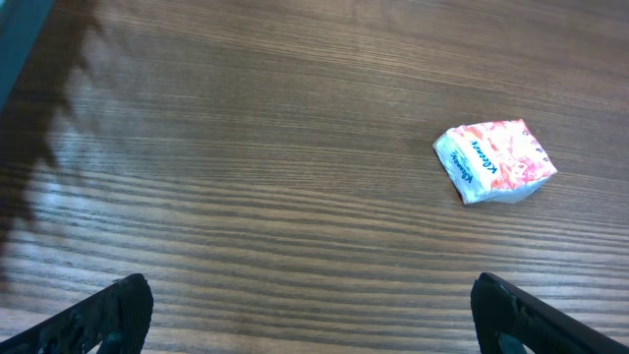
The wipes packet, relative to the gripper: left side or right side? Right
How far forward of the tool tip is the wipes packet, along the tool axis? Approx. 13.8 cm
